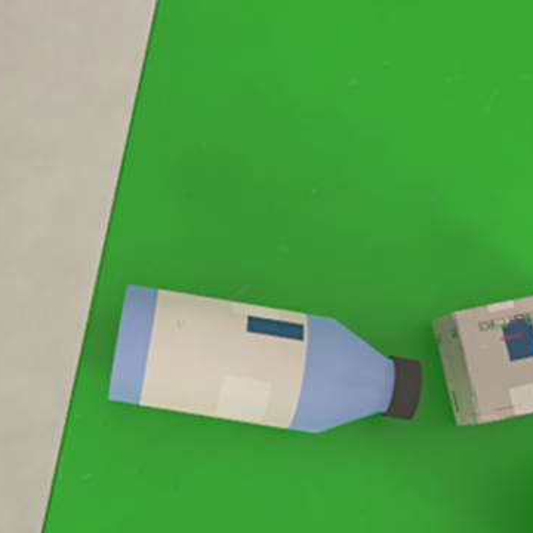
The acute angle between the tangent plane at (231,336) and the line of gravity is 74 deg.
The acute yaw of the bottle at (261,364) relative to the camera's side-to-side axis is 8 deg.
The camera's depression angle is 77 deg.
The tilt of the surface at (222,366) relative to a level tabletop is 13 deg.
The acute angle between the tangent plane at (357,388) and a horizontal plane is 31 deg.
